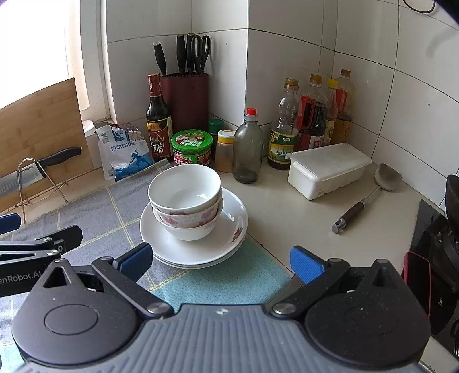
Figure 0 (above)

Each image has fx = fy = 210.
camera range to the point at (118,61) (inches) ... 17.5
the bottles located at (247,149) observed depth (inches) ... 18.4
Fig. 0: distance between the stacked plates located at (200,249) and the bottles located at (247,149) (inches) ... 9.8
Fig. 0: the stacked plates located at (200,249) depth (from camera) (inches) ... 13.5
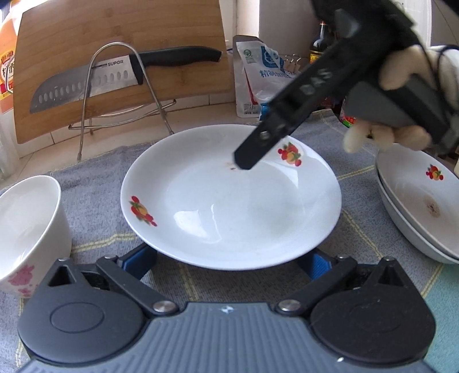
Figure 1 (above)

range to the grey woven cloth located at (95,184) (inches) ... 8.3
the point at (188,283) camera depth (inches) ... 5.3
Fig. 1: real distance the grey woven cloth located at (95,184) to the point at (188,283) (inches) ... 6.4
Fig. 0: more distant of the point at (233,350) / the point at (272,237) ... point at (272,237)
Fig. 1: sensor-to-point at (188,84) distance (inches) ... 10.9
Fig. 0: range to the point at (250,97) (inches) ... 18.6
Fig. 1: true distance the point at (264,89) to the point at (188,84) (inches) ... 5.2
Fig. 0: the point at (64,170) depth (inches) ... 16.6
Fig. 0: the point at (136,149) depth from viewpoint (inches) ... 20.7
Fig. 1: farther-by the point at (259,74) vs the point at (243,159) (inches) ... 6.3
